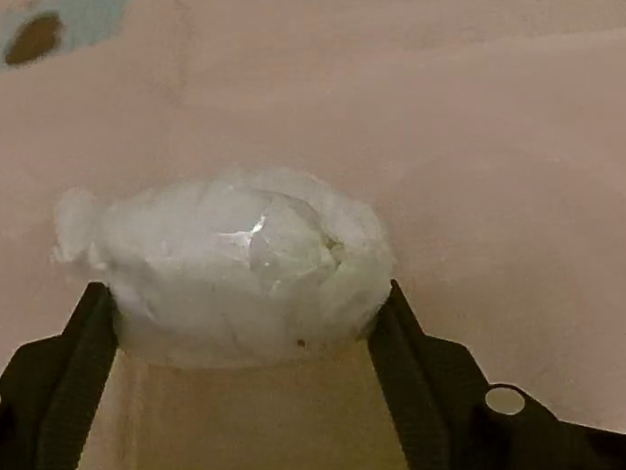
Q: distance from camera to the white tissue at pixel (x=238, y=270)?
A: around 10.2 centimeters
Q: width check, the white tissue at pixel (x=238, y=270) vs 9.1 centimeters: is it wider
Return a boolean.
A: false
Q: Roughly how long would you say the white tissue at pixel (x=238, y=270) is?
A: around 5.7 centimeters
